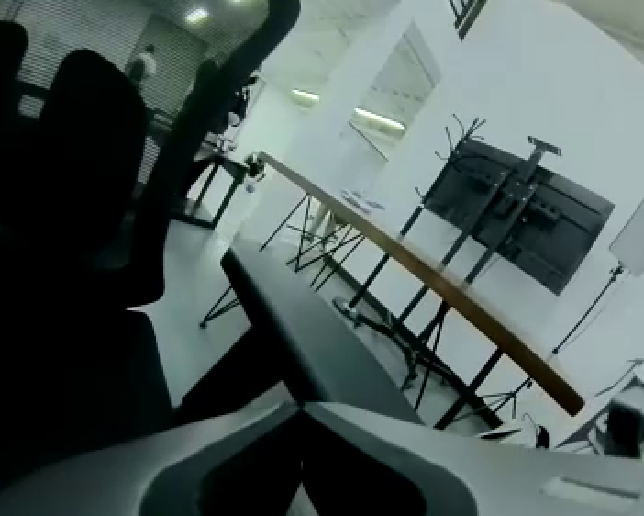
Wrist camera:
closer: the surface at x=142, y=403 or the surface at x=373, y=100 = The surface at x=142, y=403.
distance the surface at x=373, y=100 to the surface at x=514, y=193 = 3.57 m.
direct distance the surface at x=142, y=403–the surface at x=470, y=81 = 3.14 m.
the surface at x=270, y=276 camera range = 0.24 m.
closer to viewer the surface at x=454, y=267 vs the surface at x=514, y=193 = The surface at x=514, y=193.
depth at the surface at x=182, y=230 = 1.74 m.
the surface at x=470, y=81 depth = 2.24 m.
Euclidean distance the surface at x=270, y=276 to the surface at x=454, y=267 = 1.91 m.
